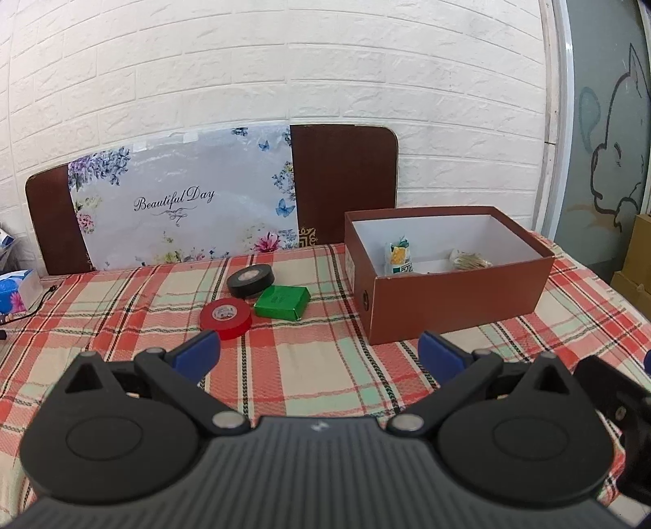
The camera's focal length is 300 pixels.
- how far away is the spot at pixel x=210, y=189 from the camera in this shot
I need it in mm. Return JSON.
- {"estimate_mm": 505}
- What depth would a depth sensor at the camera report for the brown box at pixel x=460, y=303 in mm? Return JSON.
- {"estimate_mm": 328}
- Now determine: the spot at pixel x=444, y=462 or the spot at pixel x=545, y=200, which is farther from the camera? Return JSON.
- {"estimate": "spot at pixel x=545, y=200"}
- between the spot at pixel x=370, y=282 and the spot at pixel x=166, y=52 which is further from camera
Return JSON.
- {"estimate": "spot at pixel x=166, y=52"}
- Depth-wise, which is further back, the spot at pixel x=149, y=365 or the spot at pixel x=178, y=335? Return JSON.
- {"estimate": "spot at pixel x=178, y=335"}
